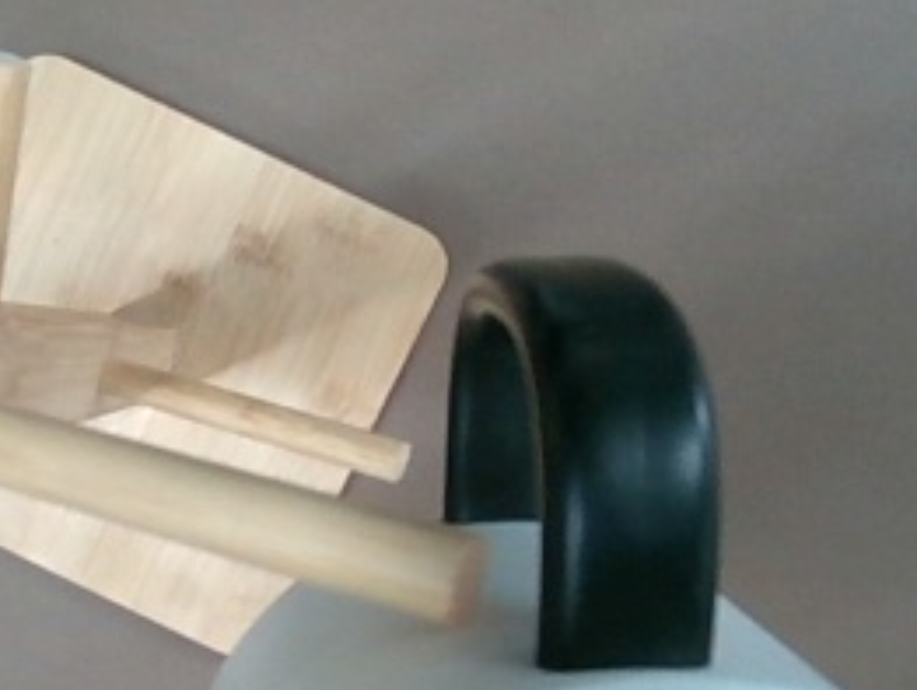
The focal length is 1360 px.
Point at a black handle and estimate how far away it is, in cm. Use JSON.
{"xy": [582, 436], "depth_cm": 11.7}
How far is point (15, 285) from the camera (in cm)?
46.3
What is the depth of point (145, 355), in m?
0.415
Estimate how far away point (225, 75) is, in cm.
46.1
